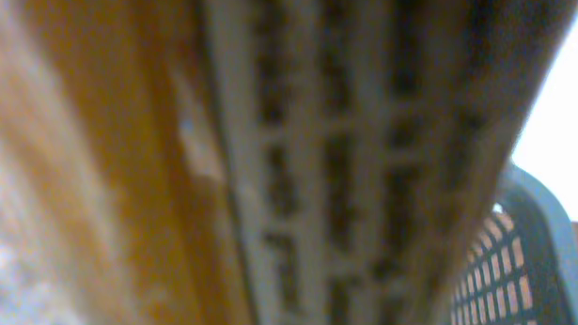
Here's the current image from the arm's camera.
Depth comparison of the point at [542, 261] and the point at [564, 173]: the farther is the point at [564, 173].
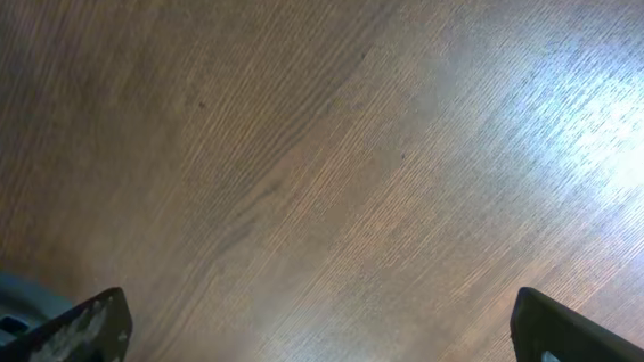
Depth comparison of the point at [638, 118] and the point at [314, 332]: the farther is the point at [314, 332].
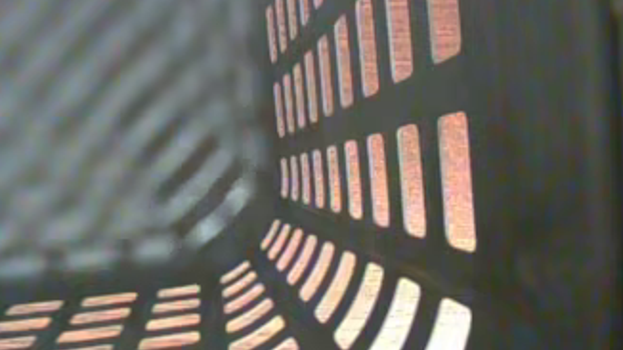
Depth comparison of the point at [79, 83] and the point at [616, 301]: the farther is the point at [79, 83].
